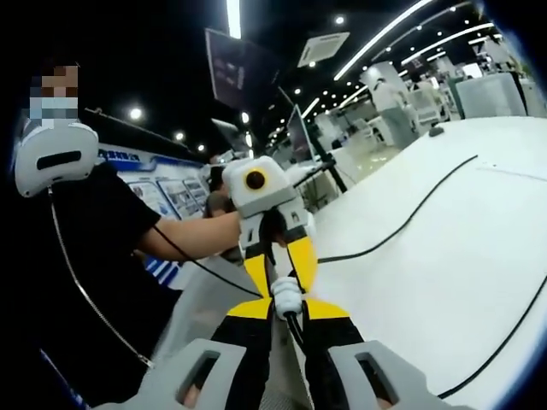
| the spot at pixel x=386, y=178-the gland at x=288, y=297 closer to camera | the gland at x=288, y=297 |
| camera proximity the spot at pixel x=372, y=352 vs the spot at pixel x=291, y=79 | the spot at pixel x=372, y=352 |
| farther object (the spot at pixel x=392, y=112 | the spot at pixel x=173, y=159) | the spot at pixel x=173, y=159 |
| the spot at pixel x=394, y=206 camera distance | 39.1cm |
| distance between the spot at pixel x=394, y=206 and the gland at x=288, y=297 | 40.3cm |
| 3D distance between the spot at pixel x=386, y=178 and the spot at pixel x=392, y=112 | 315.6cm |
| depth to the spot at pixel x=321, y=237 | 48.8cm |
